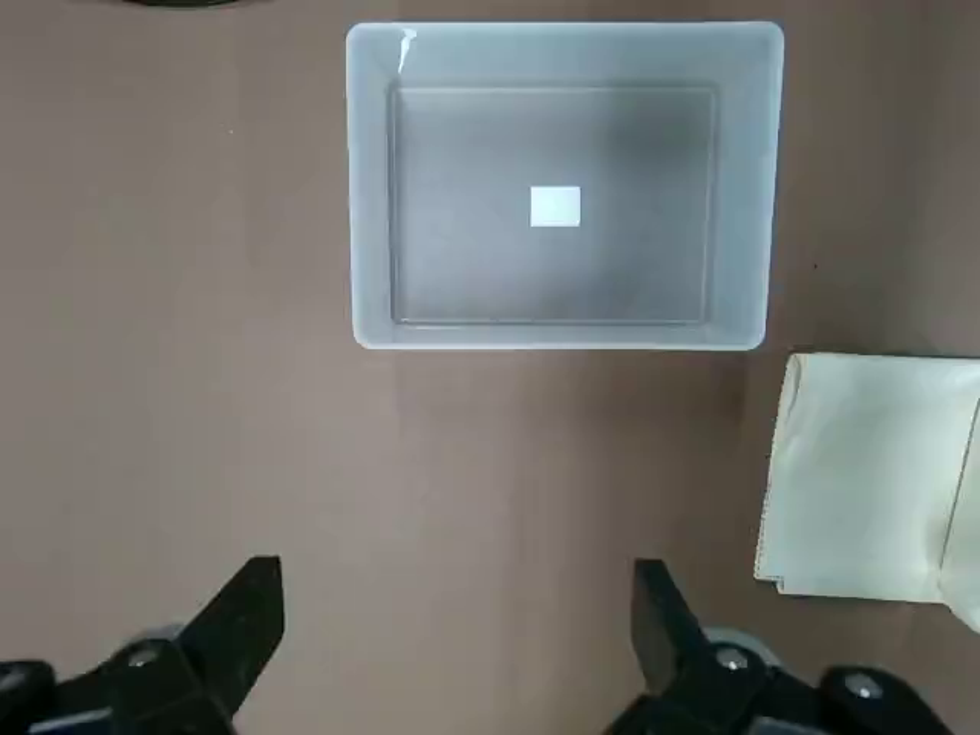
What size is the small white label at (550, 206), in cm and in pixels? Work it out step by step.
Actual size: about 4.5 cm
Endpoints: (530, 206), (579, 206)
Size in pixels = 579 - 530 = 49 px
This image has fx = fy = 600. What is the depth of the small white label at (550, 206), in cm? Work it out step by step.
Depth = focal length * actual size / size in pixels = 600 * 4.5 / 49 = 55.1 cm
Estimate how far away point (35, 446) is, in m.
0.588
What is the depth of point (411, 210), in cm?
55.4
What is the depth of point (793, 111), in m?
0.533
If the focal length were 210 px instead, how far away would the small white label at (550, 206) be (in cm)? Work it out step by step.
Depth = focal length * actual size / size in pixels = 210 * 4.5 / 49 = 19.3 cm
